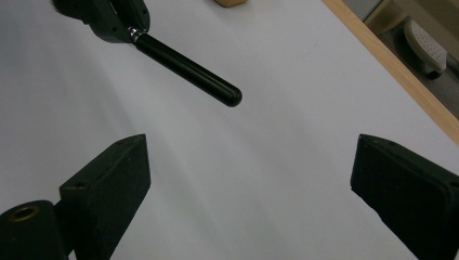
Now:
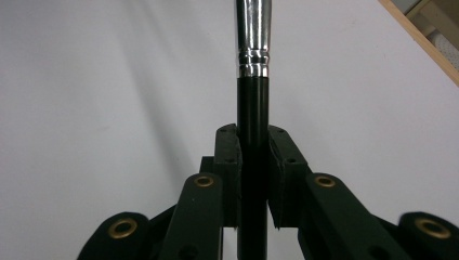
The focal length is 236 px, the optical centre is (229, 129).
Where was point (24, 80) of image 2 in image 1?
[34, 155]
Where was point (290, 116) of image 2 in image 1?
[260, 149]
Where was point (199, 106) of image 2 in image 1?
[181, 154]
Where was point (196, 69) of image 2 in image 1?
[176, 120]
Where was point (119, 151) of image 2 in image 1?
hidden
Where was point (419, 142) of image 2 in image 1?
hidden
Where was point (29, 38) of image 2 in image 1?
[33, 116]
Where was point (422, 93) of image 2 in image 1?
[378, 106]
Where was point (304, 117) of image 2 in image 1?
[272, 148]
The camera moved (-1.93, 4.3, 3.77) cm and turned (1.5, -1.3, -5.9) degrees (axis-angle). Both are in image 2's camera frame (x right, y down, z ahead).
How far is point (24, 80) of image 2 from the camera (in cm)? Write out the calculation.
Match in image 1: (34, 155)
Lens distortion: small
Without the rotation = (34, 155) rotated by (-1.5, 1.3, 5.9) degrees = (41, 141)
Parallax in y = 141 - 80 = 61 px
Pixels from centre = 141 - 129 = 12 px
Depth = (focal length · move down - pixels from centre · move ahead) / parallax = (236 · 4.3 - 12 · 3.77) / 61 = (1014.8 - 45.24) / 61 = 969.56 / 61 = 15.9 cm
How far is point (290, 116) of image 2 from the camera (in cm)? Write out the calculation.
Match in image 1: (260, 149)
Lens distortion: small
Without the rotation = (260, 149) rotated by (-1.5, 1.3, 5.9) degrees = (263, 159)
Parallax in y = 159 - 116 = 43 px
Pixels from centre = 159 - 129 = 30 px
Depth = (focal length · move down - pixels from centre · move ahead) / parallax = (236 · 4.3 - 30 · 3.77) / 43 = (1014.8 - 113.1) / 43 = 901.7 / 43 = 21.0 cm
